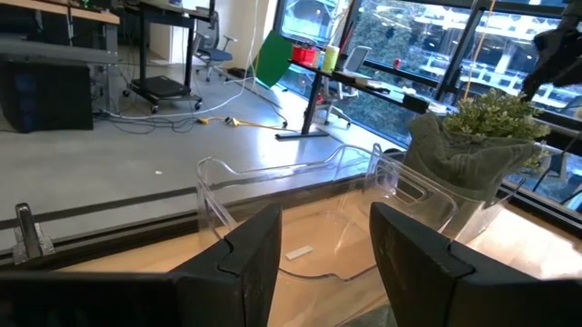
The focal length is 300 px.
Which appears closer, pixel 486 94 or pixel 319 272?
pixel 319 272

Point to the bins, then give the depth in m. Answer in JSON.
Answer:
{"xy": [323, 245], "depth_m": 0.379}

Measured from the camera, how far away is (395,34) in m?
3.549

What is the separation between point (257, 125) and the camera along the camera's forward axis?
320.3 cm

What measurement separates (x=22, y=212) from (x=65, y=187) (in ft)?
5.620

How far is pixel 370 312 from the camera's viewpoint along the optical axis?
28.0 cm

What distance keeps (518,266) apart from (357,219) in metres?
0.247

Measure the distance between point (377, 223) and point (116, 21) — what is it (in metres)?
2.774

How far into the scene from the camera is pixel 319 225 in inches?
16.43

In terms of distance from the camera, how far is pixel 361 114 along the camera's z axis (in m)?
3.703

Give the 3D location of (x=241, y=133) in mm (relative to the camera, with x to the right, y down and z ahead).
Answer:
(-518, -333, 2922)

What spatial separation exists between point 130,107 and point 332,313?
123.36 inches

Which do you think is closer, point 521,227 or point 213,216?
point 213,216

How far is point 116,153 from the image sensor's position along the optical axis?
2.072 meters

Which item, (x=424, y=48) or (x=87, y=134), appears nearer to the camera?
(x=87, y=134)

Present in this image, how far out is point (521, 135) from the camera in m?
0.546

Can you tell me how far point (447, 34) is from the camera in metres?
3.281

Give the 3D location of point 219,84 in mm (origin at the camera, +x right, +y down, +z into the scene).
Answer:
(-1108, -1237, 4394)
